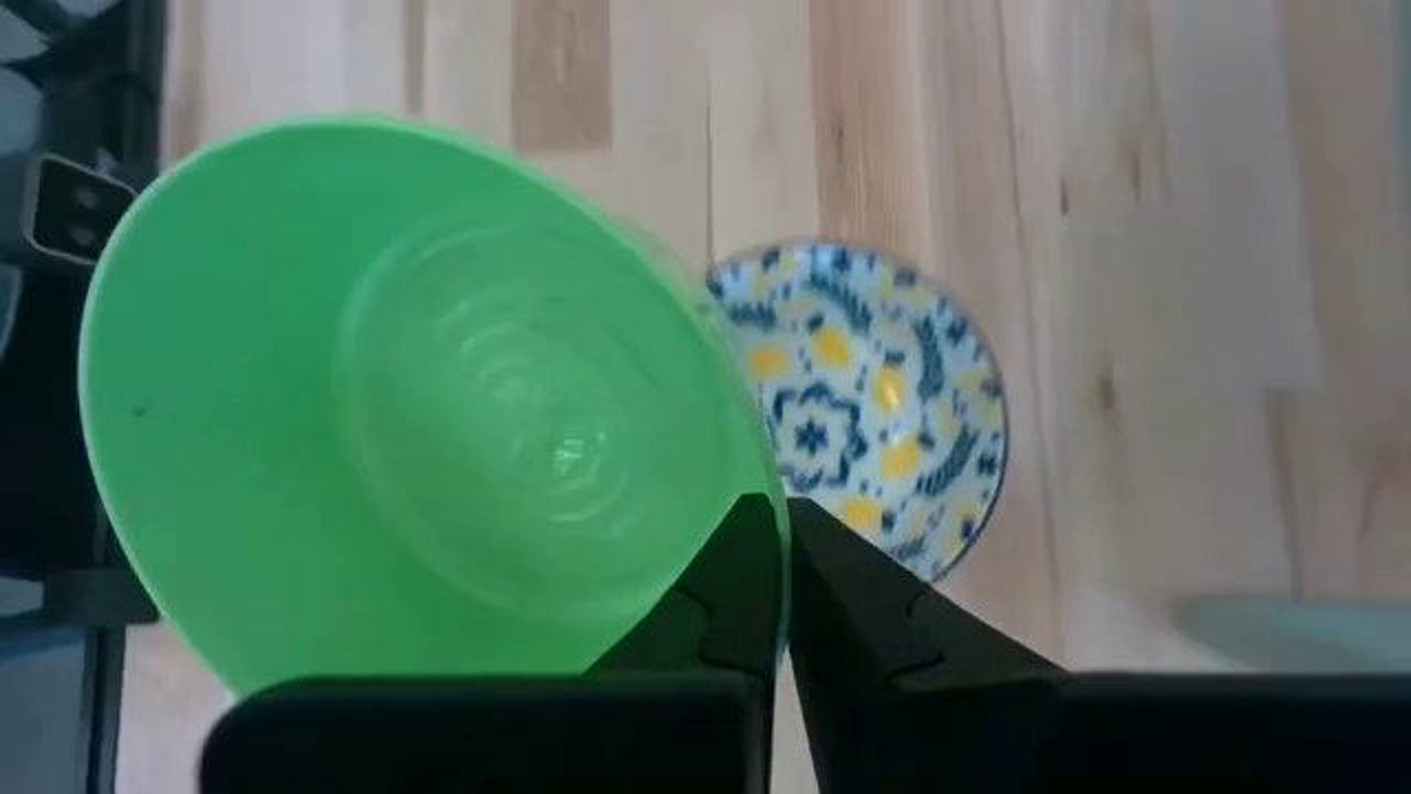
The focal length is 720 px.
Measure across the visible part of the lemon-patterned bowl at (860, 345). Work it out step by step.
Physical size ≈ 11.0 cm
Edge pixels: (820, 241), (945, 571)
Size in pixels = √((945 − 820)² + (571 − 241)²) = 353 px
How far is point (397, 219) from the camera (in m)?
0.13
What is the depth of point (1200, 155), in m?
0.27
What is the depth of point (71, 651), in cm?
32.3
